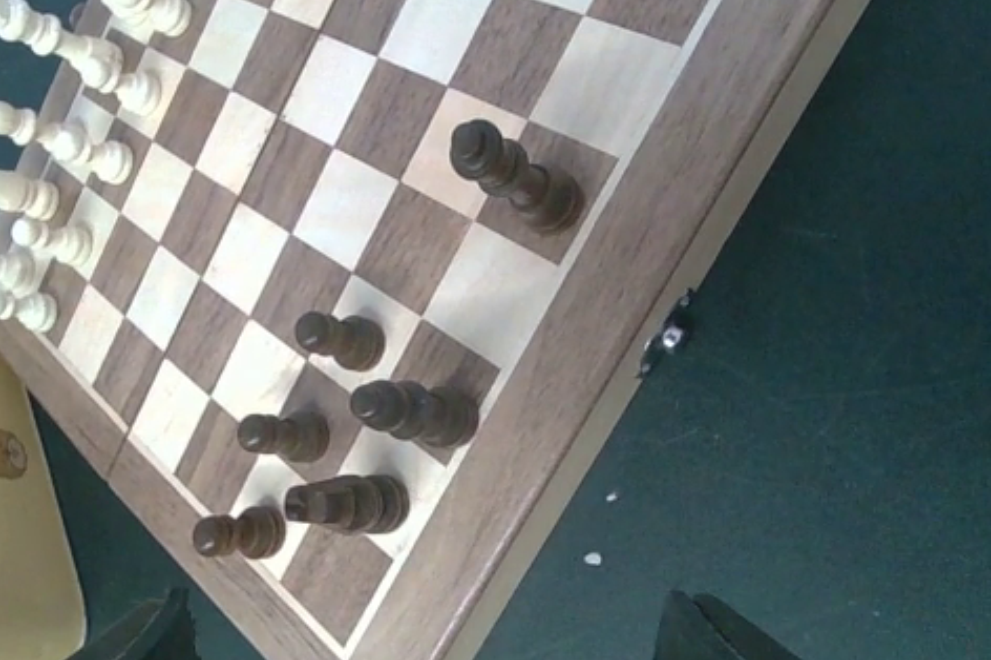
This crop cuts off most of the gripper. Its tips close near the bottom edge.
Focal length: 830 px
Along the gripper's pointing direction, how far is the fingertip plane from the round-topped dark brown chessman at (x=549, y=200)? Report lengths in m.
around 0.13 m
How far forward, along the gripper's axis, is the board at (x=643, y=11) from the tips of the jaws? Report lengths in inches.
around 6 in
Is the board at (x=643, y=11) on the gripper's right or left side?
right
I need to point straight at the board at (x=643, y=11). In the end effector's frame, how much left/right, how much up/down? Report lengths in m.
0.06 m right, 0.06 m up
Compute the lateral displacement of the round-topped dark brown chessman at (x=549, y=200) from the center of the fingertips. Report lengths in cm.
3 cm right
